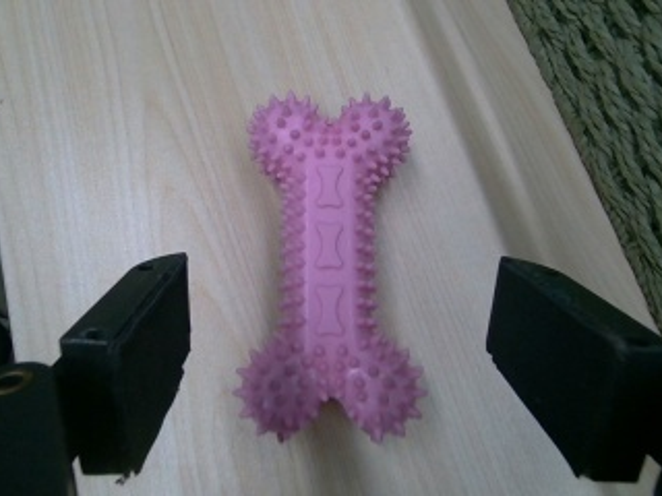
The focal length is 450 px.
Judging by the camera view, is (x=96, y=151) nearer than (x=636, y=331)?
No

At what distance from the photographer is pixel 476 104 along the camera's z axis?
19.5cm

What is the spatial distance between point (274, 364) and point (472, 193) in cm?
10.6

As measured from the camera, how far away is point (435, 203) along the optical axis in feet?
0.598

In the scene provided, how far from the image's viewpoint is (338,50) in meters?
0.199

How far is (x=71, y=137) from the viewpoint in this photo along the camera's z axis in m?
0.179

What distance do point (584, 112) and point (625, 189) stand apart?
0.033 metres

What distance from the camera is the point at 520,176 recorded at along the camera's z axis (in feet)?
0.616

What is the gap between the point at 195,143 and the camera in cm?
18.2

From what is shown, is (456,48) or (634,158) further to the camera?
(456,48)

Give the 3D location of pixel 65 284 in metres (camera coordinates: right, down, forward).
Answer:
(-0.101, 0.014, 0.163)

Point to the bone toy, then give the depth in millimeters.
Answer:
(329, 269), 144 millimeters

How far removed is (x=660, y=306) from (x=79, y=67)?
0.817 feet

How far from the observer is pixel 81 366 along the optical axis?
0.206 feet

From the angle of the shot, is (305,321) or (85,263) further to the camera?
(85,263)

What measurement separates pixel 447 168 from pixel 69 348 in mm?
158

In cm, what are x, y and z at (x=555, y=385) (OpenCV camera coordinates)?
(3.9, 2.4, 8.1)

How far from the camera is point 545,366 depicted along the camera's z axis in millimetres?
84
